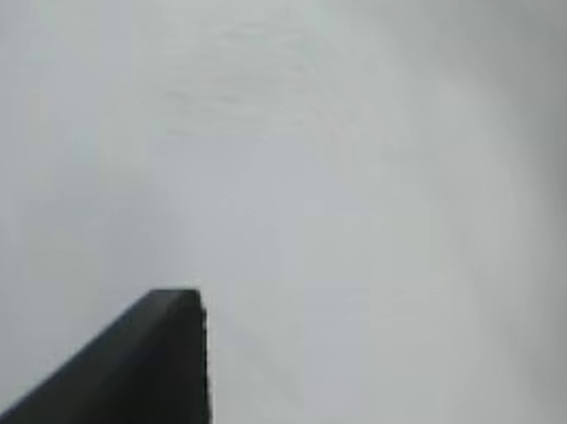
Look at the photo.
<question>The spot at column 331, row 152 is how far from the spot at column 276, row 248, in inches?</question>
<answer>2.2</answer>
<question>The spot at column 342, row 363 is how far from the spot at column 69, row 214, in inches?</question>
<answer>7.3</answer>
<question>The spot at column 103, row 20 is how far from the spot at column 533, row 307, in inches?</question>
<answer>10.3</answer>
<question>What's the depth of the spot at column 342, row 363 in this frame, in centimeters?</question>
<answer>46.2</answer>
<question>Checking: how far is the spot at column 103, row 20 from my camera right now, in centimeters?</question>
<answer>53.5</answer>
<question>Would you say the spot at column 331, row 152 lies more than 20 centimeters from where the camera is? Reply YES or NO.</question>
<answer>YES</answer>
